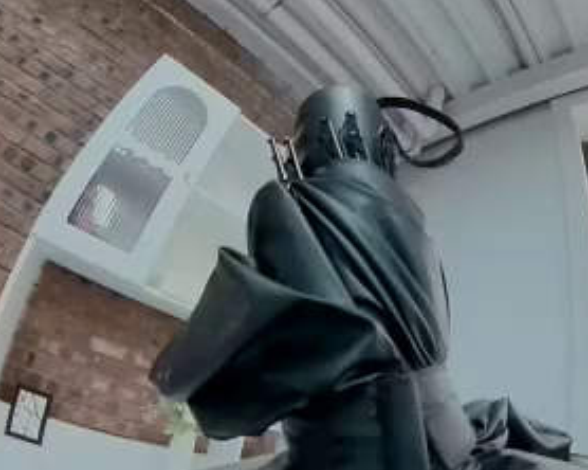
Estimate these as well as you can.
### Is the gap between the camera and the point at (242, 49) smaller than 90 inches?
Yes.

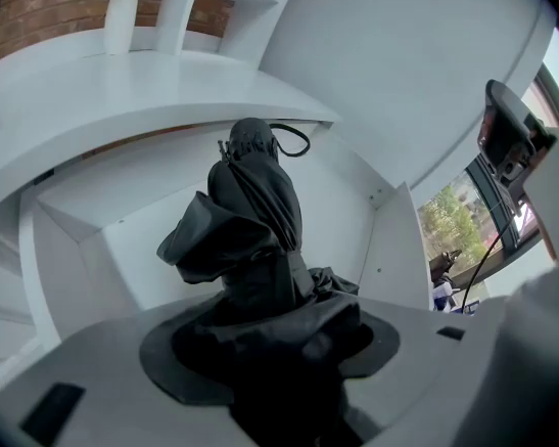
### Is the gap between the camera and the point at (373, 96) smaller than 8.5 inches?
No.

